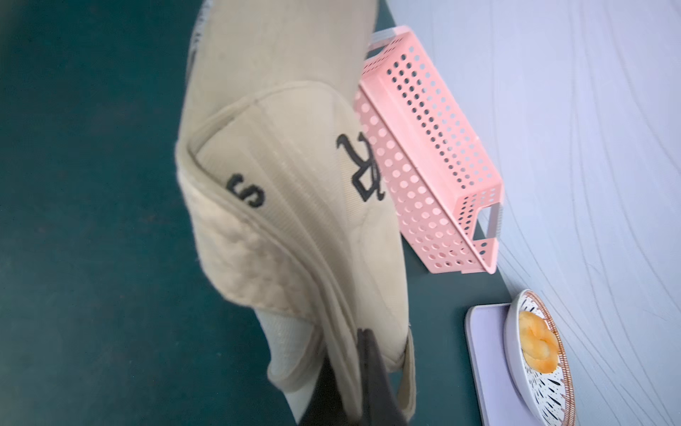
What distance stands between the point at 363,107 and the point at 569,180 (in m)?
0.417

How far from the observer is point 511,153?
47.8 centimetres

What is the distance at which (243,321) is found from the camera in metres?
0.192

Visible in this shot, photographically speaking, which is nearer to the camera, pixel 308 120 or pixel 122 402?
pixel 308 120

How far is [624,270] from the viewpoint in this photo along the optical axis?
1.303 ft

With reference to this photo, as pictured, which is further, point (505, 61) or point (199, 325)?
point (505, 61)

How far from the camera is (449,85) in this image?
53.4 cm

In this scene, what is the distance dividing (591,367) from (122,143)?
752 millimetres

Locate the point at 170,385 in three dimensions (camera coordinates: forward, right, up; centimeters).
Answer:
(15.4, -11.2, -10.6)

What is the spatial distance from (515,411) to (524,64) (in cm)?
55.9

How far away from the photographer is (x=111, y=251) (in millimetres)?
155

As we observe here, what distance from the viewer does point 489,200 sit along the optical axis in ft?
1.355

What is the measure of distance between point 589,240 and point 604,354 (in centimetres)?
19.7

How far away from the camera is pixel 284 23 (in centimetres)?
8.3

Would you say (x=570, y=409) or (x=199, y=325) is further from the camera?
(x=570, y=409)

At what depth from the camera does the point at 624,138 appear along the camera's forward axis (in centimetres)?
37.3

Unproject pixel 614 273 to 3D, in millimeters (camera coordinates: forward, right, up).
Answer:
(407, 461, -102)
